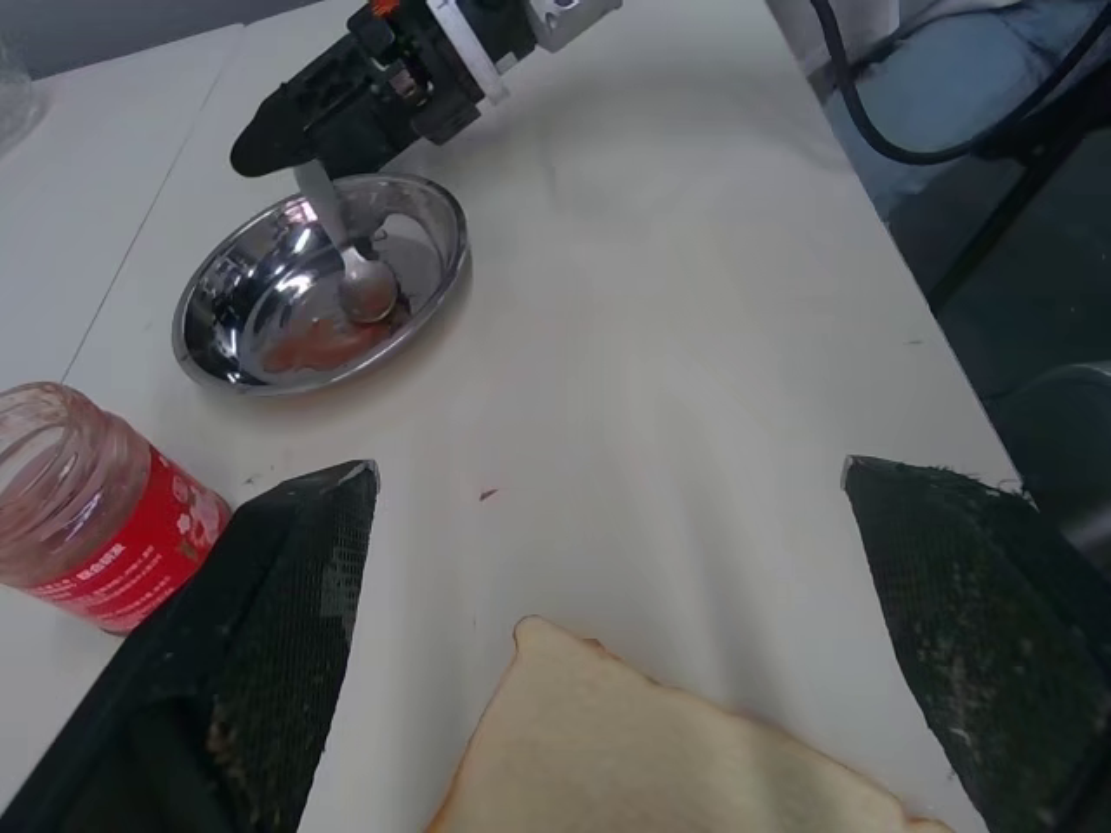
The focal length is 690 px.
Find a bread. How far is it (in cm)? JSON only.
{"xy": [584, 747], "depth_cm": 18.5}
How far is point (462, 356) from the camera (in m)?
0.287
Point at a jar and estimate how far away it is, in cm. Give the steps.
Location: (110, 528)
Edges: (30, 594), (131, 428)
Apparent size = √((131 − 30)² + (594 − 428)²) = 194 px
Real size ≈ 5.5 cm
Distance = focal length × real size ÷ apparent size = 690 × 5.5 ÷ 194 = 19.6 cm
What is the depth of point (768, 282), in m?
0.273
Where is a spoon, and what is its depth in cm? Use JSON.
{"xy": [368, 285], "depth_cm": 31.8}
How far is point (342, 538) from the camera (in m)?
0.086
